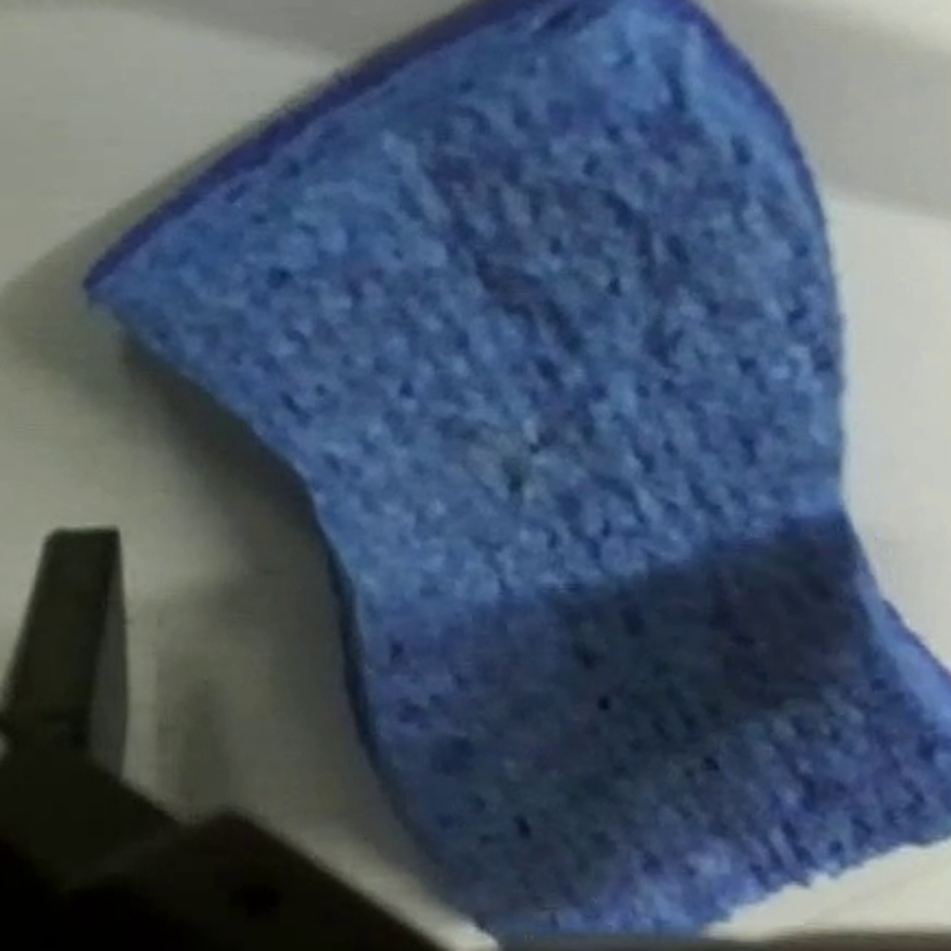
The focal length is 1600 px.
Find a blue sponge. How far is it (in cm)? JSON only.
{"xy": [562, 311], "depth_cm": 16.5}
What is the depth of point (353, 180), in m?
0.16
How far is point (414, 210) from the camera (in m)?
0.16
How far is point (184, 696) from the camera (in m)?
0.20
